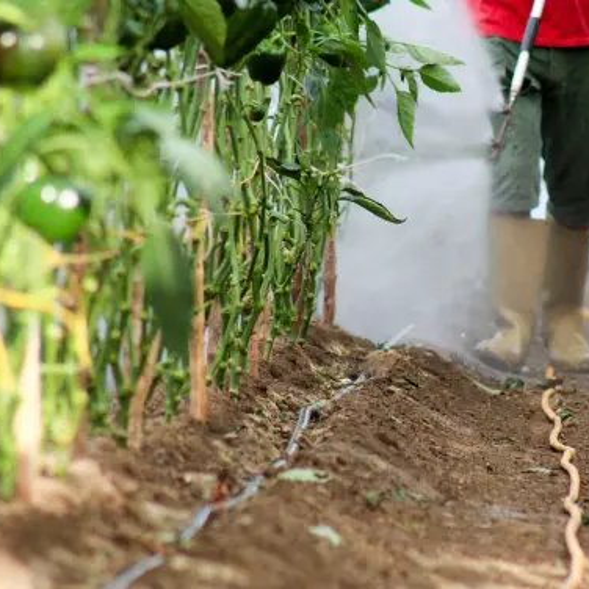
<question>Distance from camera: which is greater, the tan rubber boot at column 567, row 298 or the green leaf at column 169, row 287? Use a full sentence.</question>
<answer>Of the tan rubber boot at column 567, row 298 and the green leaf at column 169, row 287, the camera is farther from the tan rubber boot.</answer>
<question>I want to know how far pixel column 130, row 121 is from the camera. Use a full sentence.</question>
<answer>The image puts pixel column 130, row 121 at a depth of 2.14 m.</answer>
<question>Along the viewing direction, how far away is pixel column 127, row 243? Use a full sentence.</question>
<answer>Looking through the camera, pixel column 127, row 243 is about 2.29 m away.</answer>
